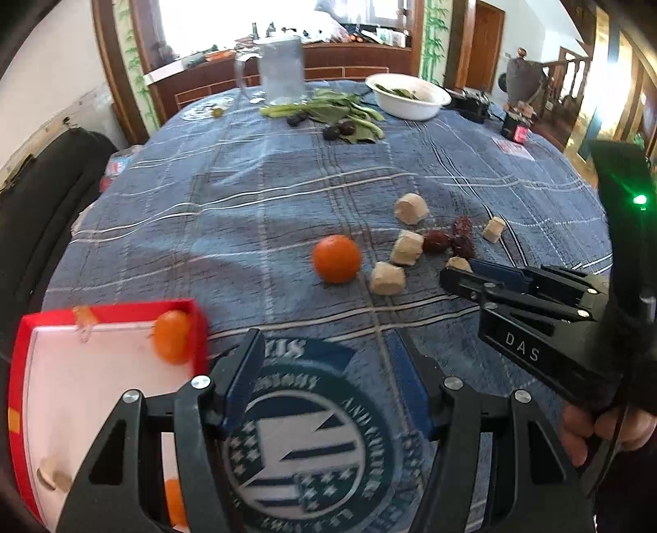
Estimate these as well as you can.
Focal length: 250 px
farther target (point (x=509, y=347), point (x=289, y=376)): point (x=289, y=376)
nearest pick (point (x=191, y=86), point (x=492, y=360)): point (x=492, y=360)
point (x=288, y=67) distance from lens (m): 0.32
